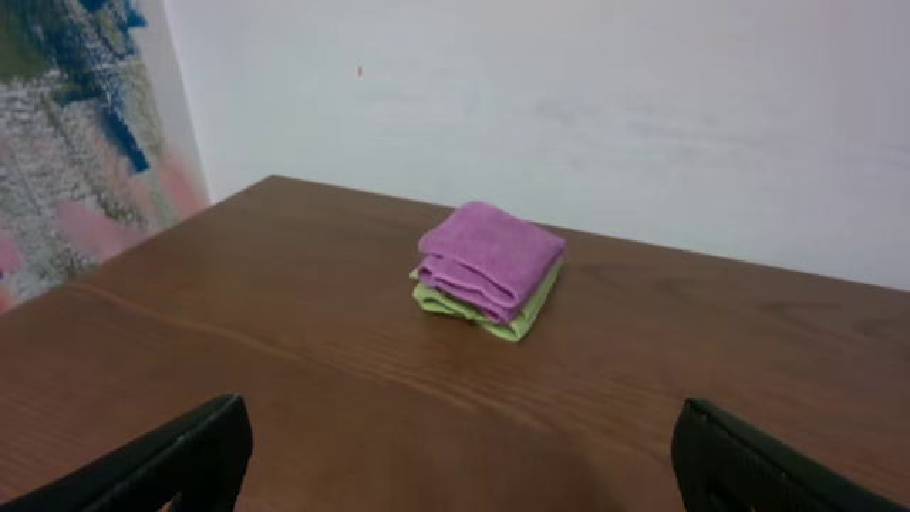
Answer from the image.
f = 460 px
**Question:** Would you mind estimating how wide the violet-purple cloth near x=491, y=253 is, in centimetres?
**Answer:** The true width of the violet-purple cloth near x=491, y=253 is 11.8 cm.

